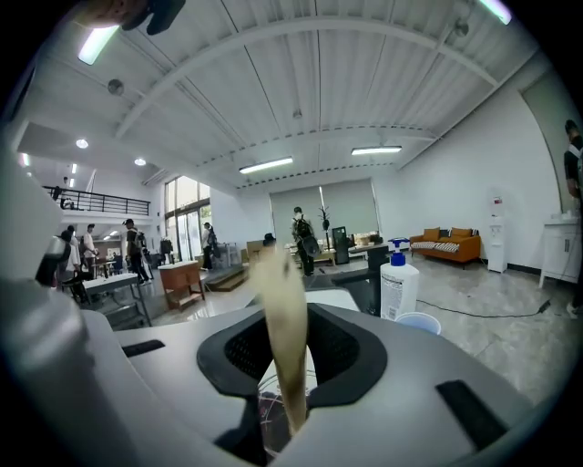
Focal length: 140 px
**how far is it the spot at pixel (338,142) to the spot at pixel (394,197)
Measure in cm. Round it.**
265cm

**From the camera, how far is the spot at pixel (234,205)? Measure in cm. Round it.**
476cm

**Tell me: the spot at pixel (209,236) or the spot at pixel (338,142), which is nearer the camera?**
the spot at pixel (338,142)

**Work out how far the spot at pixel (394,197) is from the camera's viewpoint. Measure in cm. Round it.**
375cm

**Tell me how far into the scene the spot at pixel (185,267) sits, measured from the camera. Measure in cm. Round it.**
202cm

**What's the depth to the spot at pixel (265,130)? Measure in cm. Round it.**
208cm

